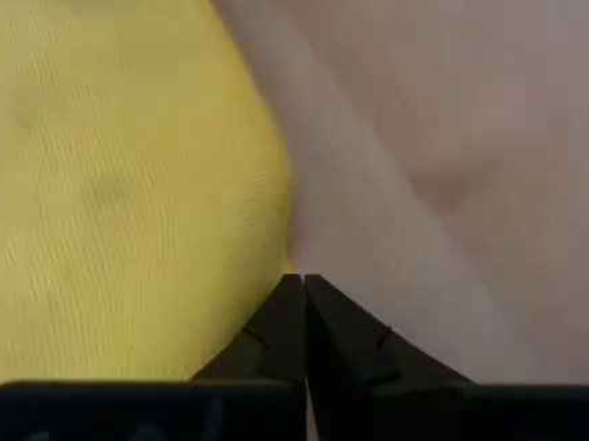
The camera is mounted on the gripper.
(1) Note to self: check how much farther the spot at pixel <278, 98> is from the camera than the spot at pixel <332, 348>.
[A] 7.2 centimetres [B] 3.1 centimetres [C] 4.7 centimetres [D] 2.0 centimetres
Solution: [A] 7.2 centimetres
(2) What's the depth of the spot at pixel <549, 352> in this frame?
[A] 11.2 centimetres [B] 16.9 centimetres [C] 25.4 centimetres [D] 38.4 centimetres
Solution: [A] 11.2 centimetres
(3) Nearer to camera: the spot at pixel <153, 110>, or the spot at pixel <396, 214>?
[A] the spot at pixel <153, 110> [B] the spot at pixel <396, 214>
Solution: [B] the spot at pixel <396, 214>
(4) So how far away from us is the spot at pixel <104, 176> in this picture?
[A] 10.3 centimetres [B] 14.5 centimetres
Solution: [B] 14.5 centimetres
